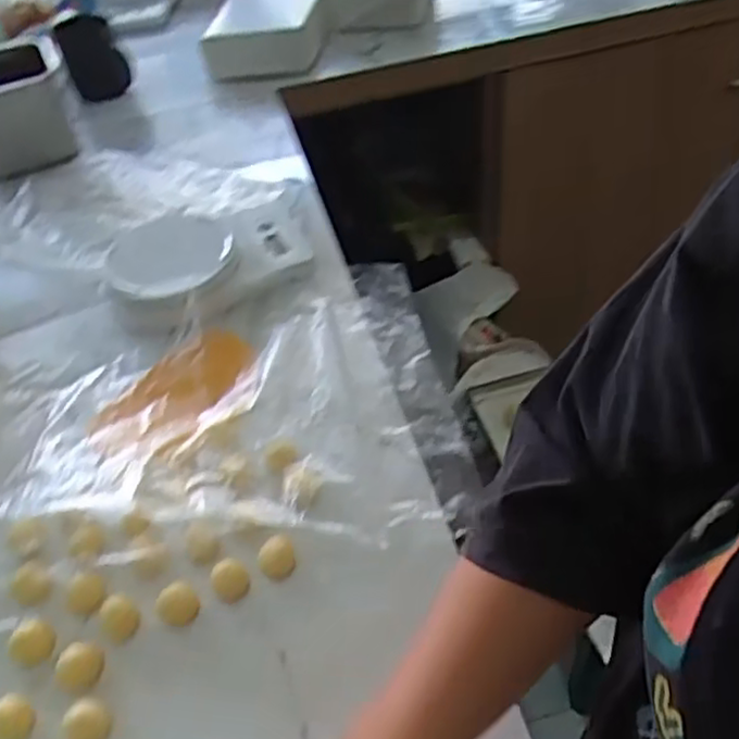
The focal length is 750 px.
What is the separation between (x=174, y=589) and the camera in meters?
0.48

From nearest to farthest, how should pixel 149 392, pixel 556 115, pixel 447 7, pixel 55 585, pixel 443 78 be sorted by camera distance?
pixel 55 585
pixel 149 392
pixel 443 78
pixel 556 115
pixel 447 7

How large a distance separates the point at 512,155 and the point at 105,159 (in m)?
0.68

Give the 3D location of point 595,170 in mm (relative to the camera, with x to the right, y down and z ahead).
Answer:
(406, -359, 1352)

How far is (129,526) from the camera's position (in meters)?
0.51

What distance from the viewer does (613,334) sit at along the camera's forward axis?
14.02 inches

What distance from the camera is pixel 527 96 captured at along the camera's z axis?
1.12m

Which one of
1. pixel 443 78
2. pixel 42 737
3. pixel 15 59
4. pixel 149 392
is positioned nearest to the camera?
pixel 42 737

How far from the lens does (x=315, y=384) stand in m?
0.60

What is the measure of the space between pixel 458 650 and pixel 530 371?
0.73 metres

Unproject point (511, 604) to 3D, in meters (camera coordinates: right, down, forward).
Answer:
(0.069, 0.114, 0.365)

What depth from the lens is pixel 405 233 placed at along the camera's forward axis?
1275mm

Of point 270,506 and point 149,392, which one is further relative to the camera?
point 149,392

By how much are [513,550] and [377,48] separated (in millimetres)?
836

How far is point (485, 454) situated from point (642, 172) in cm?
66.0

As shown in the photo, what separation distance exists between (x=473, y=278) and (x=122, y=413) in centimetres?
61.9

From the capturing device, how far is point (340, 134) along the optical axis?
1117 millimetres

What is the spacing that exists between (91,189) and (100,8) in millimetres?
655

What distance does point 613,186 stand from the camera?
54.88 inches

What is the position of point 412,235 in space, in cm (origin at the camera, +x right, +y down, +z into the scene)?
(7.3, -22.9, 128.3)

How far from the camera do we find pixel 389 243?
4.223 feet

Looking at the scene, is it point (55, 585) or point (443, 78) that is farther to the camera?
point (443, 78)
